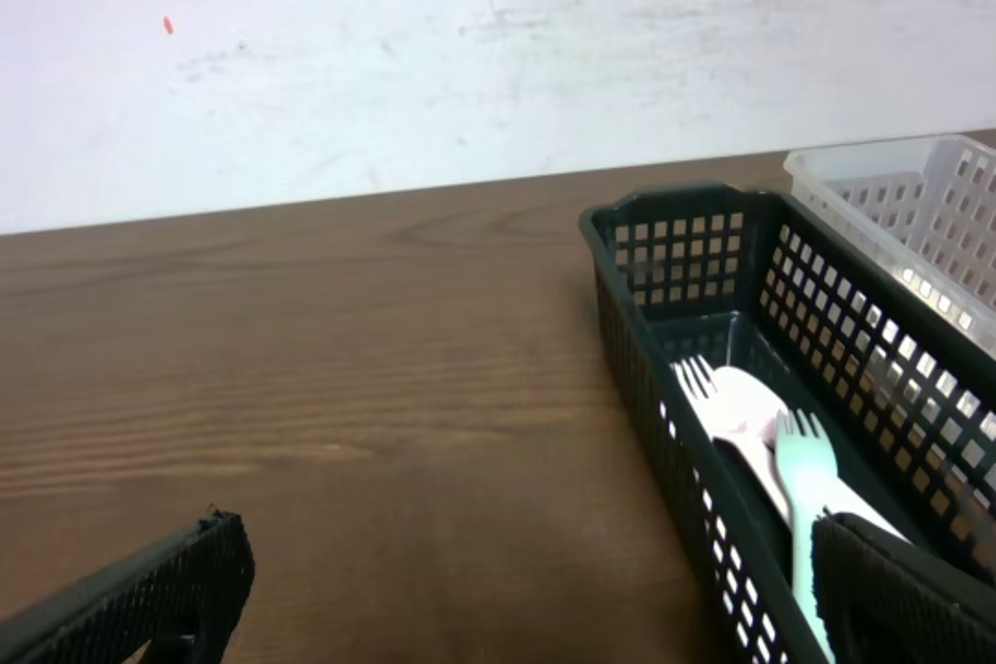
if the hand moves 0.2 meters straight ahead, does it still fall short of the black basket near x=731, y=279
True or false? True
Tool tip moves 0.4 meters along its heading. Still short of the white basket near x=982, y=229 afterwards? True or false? False
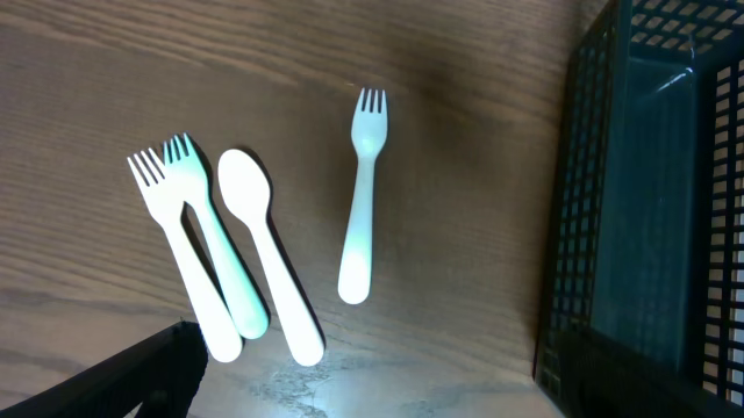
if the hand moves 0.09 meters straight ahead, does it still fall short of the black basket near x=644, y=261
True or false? True
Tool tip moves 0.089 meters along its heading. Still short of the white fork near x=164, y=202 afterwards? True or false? True
